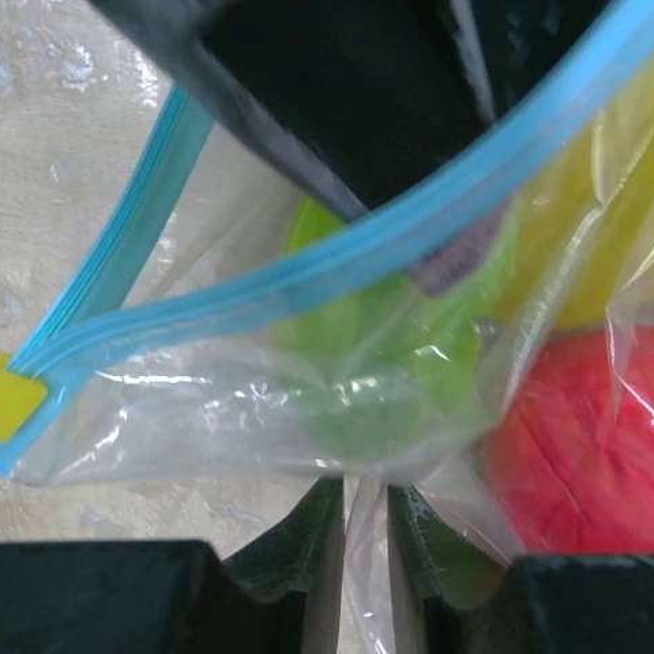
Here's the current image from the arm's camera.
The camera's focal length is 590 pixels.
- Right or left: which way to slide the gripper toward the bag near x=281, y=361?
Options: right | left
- left
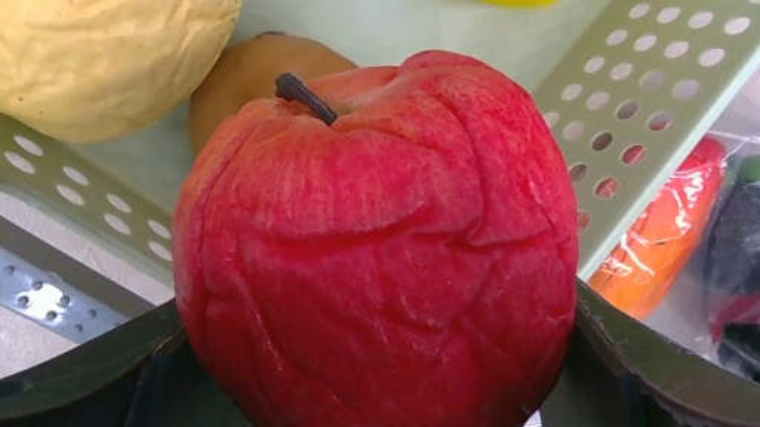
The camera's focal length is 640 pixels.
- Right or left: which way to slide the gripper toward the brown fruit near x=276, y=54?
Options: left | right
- left
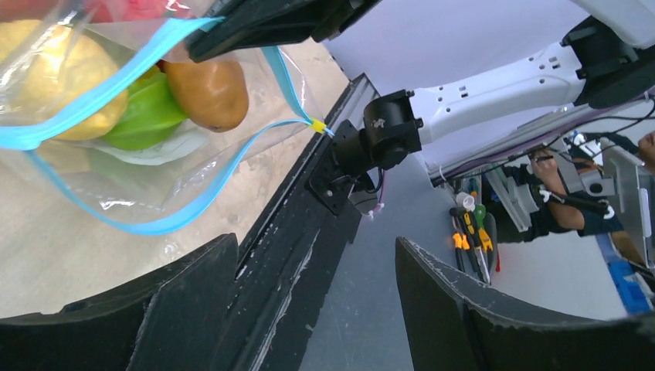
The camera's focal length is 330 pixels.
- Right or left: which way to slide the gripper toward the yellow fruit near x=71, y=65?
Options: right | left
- left
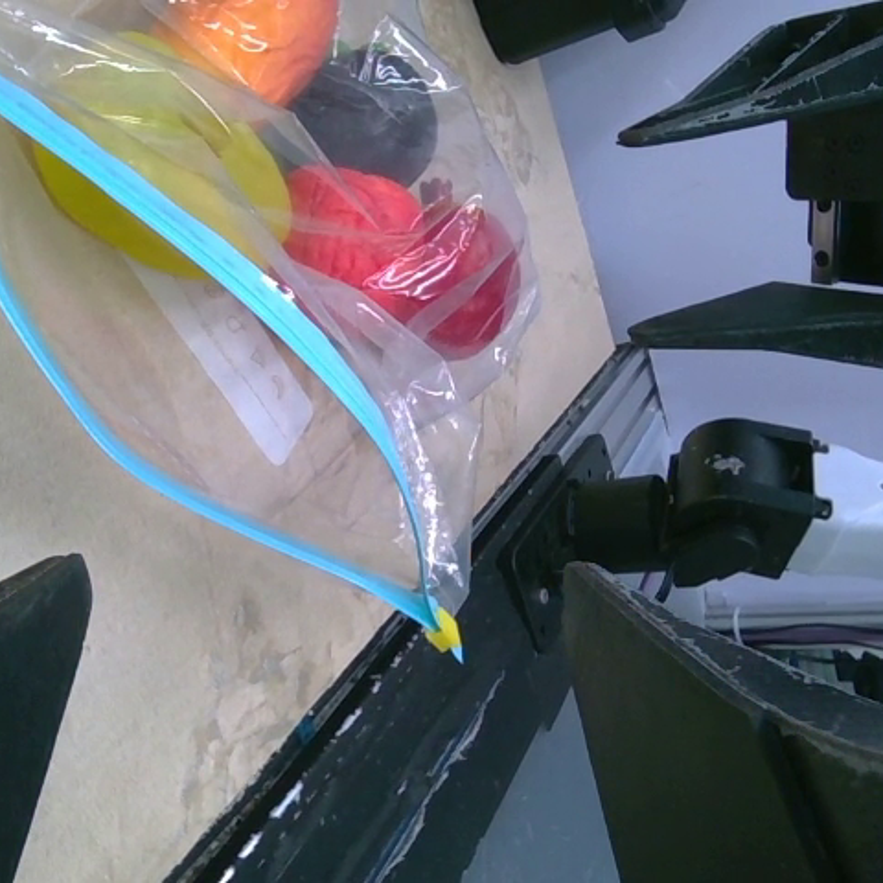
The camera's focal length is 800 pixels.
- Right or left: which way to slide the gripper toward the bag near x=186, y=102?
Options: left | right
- left
